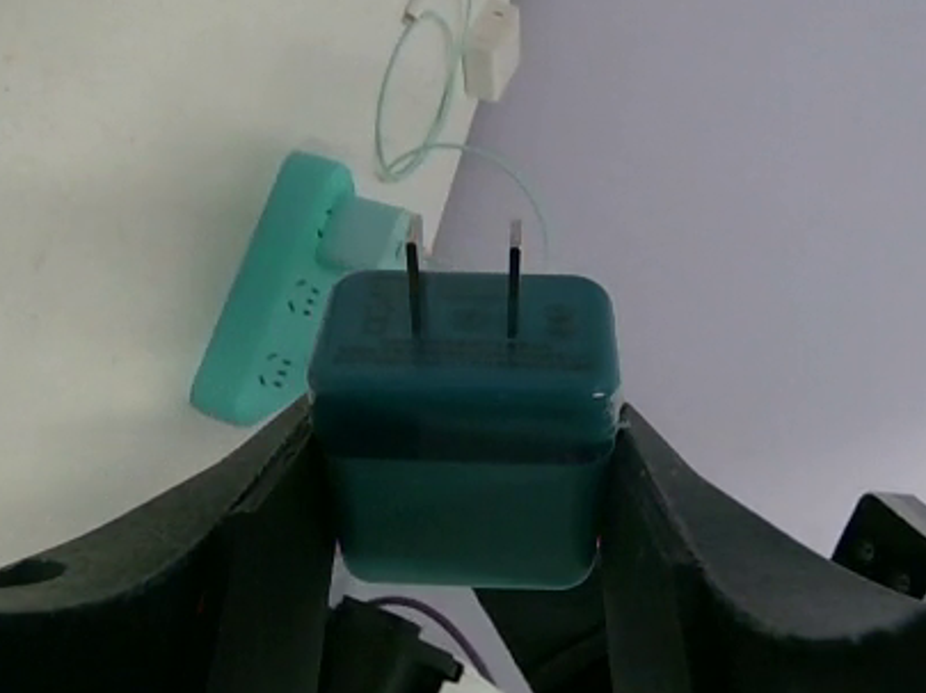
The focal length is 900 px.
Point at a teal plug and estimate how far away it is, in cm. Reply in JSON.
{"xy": [469, 426], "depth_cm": 11.4}
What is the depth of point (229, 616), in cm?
8.5
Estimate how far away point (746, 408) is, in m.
0.810
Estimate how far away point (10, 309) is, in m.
0.326
